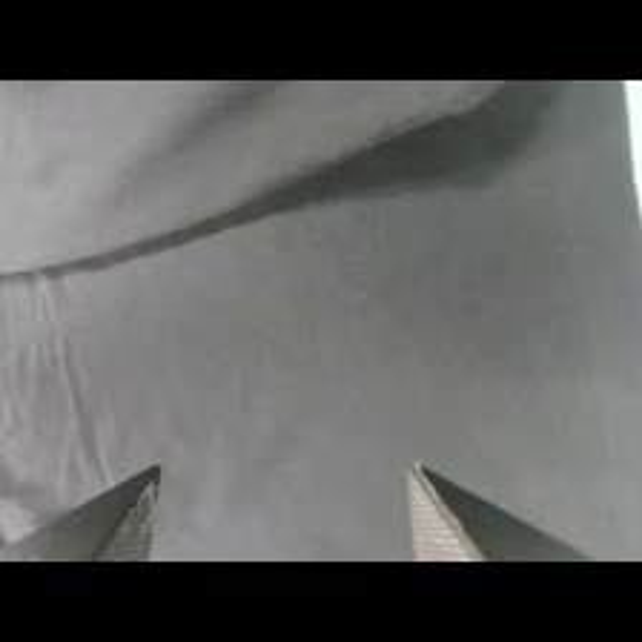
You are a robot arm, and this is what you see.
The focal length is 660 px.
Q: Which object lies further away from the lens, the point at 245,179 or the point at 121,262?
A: The point at 121,262 lies farther out.
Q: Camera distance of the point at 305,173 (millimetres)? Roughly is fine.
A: 255 millimetres.
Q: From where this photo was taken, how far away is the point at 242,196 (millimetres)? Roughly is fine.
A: It's roughly 283 millimetres from the lens.
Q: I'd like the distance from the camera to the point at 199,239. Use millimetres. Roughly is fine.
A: 313 millimetres, roughly.
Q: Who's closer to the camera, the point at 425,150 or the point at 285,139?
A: The point at 425,150 is nearer the lens.
